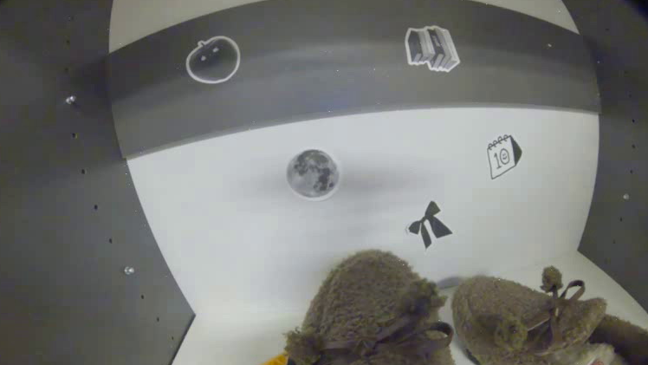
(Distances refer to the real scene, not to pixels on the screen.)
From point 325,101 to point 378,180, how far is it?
82mm

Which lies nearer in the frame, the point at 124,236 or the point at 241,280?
the point at 124,236

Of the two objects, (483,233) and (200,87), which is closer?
(200,87)

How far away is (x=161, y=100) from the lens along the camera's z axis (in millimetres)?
182

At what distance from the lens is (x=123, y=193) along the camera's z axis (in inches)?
7.13

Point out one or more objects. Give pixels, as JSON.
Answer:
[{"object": "fuzzy brown shoe", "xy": [374, 322]}, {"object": "shoe cabinet", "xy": [36, 201]}]

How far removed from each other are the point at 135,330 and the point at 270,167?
7.24 inches

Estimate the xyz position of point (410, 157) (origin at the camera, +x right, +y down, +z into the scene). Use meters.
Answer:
(0.069, -0.024, 0.215)

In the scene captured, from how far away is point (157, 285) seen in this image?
19.6 centimetres

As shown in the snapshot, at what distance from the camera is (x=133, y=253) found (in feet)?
0.582

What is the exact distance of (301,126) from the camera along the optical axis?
202 mm

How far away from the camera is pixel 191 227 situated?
21.9cm

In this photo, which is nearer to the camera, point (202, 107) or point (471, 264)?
point (202, 107)

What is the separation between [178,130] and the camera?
0.191 m

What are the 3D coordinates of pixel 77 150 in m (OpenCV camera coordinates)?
(-0.165, -0.032, 0.131)

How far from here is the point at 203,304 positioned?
0.247 metres

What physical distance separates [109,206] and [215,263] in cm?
11.5

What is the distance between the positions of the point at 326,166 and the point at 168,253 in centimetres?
17.1
